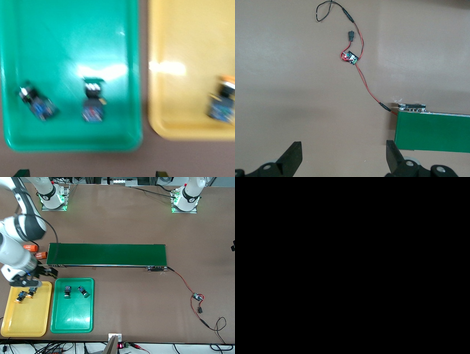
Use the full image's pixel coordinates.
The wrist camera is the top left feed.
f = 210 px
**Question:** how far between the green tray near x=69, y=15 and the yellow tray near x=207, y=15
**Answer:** about 25.0 cm

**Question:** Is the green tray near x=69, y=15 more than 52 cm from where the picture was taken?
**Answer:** no

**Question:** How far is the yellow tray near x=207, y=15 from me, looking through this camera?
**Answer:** about 39.3 cm

